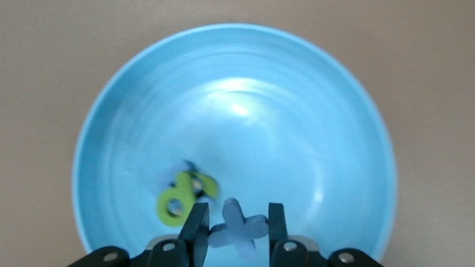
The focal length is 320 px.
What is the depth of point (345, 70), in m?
0.197
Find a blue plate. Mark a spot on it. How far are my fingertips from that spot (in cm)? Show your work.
Where the fingertips would meet: pixel (237, 234), depth ≈ 16.4 cm
Blue plate: pixel (244, 100), depth ≈ 22.4 cm
Ahead = object depth - fingertip depth = 22.4 - 16.4 = 6.0 cm
Right of the fingertips ≈ 0.1 cm
Down from the fingertips ≈ -7.0 cm
Total distance = √(ahead² + right² + down²) = √(6.0² + 0.1² + (-7.0)²) = 9.2 cm
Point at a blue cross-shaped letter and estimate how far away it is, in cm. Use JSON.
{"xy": [239, 231], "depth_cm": 15.2}
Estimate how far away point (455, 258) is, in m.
0.221
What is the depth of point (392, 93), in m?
0.225
